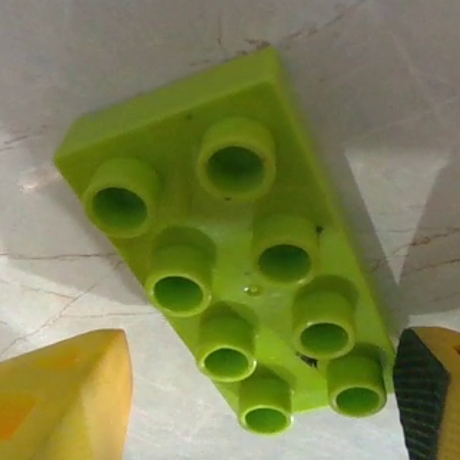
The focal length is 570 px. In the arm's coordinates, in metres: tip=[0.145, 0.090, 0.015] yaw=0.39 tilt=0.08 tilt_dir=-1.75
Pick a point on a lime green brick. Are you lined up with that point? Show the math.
Lime green brick: pixel (234, 274)
Spot straight below the gripper: (264, 359)
Gap right in the picture: about -0.004 m
Gap up in the picture: about 0.018 m
Picture right, in the arm's axes = (cos(yaw), sin(yaw)) = (cos(0.39), sin(0.39)) = (0.925, 0.380)
Picture up, in the arm's axes = (-sin(yaw), cos(yaw)) = (-0.380, 0.925)
Move = gap right * picture right + gap up * picture up = -0.004 * (0.925, 0.380) + 0.018 * (-0.380, 0.925) = (-0.011, 0.015) m
Target = tip + move = (0.145, 0.090) + (-0.011, 0.015) = (0.134, 0.105) m
Length of the move = sqrt((-0.011)^2 + 0.015^2) = 0.019 m
Lined up (within 0.02 m)? 0.019 < 0.02, so yes
